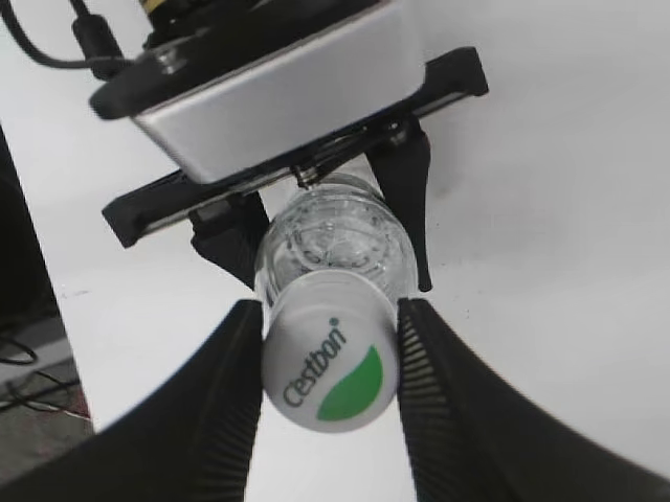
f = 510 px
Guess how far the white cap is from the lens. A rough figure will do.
around 11cm

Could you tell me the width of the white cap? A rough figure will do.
around 3cm

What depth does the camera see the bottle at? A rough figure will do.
around 11cm

